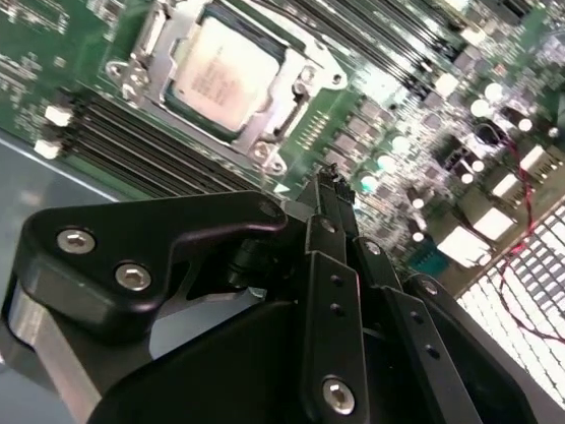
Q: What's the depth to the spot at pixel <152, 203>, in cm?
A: 9.2 cm
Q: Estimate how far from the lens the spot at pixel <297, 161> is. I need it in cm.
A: 22.0 cm
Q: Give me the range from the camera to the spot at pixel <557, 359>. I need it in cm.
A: 15.0 cm
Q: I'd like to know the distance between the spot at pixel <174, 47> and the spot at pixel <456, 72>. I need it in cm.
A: 13.1 cm
